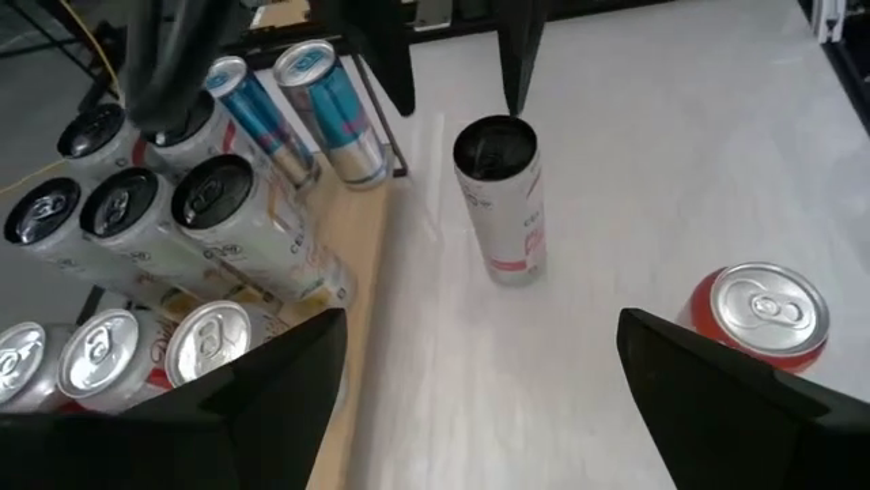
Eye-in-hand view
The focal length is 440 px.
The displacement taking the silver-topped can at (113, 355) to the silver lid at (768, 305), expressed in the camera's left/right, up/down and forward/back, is 37.1 cm right, 3.4 cm up and 3.0 cm back.
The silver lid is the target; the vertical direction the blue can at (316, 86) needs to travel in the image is down.
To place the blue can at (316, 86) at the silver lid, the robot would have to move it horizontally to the right in the image.
